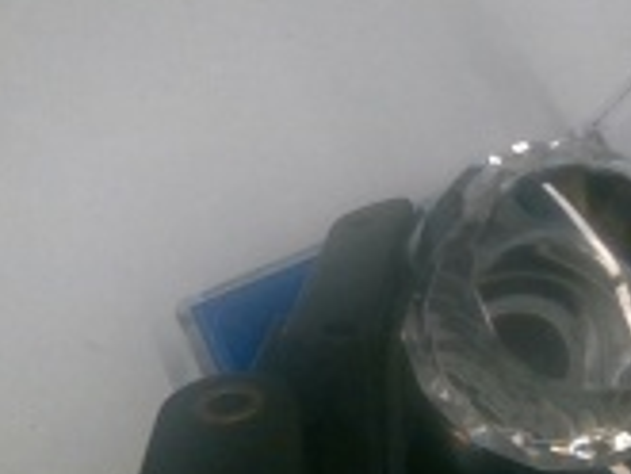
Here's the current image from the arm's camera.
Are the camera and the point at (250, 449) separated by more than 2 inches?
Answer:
Yes.
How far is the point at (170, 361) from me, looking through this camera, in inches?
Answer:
It's 6.4 inches away.
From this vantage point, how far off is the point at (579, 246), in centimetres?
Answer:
It's 9.2 centimetres away.
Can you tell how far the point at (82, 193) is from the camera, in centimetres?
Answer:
17.7 centimetres, roughly.
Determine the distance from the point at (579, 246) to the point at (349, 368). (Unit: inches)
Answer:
Estimated: 1.3 inches.
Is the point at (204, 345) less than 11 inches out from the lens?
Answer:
Yes.
